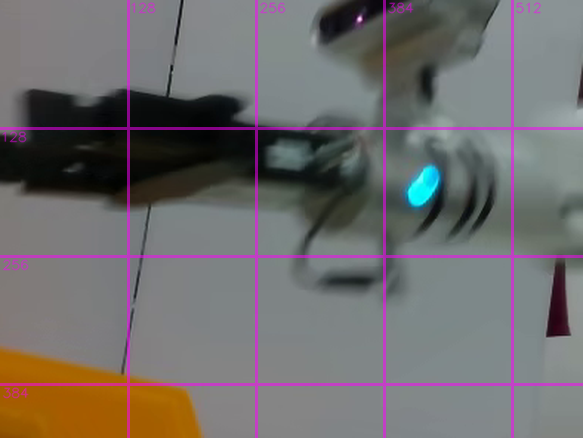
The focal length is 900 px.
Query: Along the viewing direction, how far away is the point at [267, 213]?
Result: 868 millimeters or so.
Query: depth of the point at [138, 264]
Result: 897 millimeters, roughly.
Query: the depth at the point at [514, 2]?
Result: Somewhere near 833 millimeters.
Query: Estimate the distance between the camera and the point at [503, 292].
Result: 819 millimeters from the camera.
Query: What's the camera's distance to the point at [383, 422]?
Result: Close to 835 millimeters.
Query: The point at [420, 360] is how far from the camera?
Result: The camera is 831 millimeters from the point at [420, 360].
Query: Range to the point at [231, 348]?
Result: Around 870 millimeters.
